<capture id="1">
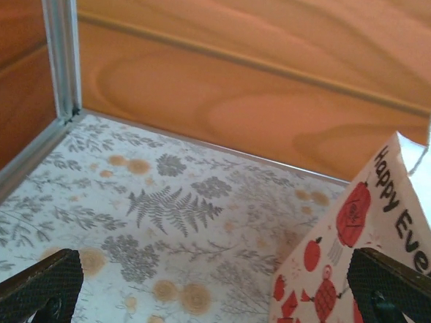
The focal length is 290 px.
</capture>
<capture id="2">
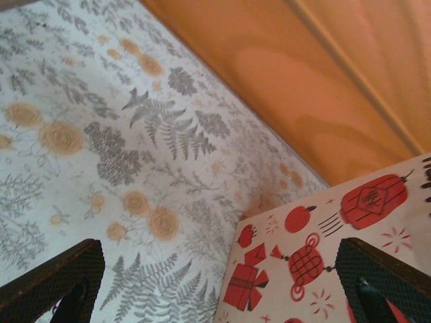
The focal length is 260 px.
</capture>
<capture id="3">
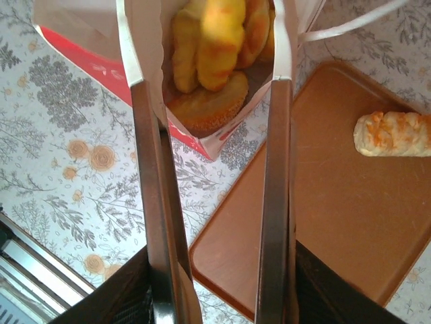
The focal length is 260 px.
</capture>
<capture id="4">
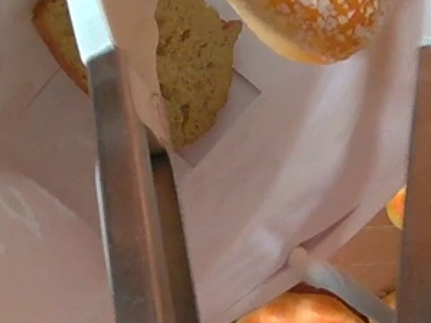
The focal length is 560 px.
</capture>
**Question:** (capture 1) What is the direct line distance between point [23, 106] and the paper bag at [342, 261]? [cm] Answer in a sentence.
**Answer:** Measured in 3D, the distance from point [23, 106] to the paper bag at [342, 261] is 54.6 centimeters.

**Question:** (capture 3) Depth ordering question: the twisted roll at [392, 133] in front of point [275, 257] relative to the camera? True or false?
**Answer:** false

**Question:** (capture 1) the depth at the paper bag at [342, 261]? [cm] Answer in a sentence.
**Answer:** Judging by eye, the paper bag at [342, 261] is 25.6 centimeters from the camera.

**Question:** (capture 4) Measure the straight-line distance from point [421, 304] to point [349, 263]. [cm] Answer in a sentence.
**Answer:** A string stretched from point [421, 304] to point [349, 263] would measure 28.4 centimeters.

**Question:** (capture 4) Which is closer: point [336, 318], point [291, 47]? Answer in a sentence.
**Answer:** Of point [336, 318] and point [291, 47], the camera is closer to point [291, 47].

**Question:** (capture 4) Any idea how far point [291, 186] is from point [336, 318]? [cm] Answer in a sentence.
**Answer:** distance from point [291, 186] to point [336, 318] is roughly 8.3 centimeters

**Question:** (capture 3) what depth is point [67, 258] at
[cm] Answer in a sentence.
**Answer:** The distance between the lens and point [67, 258] is 39.4 centimeters.

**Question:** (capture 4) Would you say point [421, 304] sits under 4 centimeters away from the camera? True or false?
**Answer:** false

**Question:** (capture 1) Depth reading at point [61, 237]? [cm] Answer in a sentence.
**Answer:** Along the camera's viewing axis, point [61, 237] is 37.7 centimeters out.

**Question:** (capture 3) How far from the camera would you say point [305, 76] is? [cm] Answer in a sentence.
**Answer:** Point [305, 76] is at a depth of 39.3 centimeters.

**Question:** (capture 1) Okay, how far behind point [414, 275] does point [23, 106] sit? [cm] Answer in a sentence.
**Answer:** The distance from the camera to point [23, 106] exceeds that to point [414, 275] by 42.4 centimeters.

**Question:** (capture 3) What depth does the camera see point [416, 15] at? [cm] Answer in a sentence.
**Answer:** The distance between the camera and point [416, 15] comes out to 39.3 centimeters.

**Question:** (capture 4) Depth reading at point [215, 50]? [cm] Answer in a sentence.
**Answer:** The distance from the camera to point [215, 50] is 32.6 centimeters.

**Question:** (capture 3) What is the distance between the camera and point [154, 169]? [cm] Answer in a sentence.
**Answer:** From the lens, point [154, 169] is about 8.1 centimeters away.

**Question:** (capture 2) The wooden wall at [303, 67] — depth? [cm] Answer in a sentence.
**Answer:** The camera is separated from the wooden wall at [303, 67] by 50.4 centimeters.

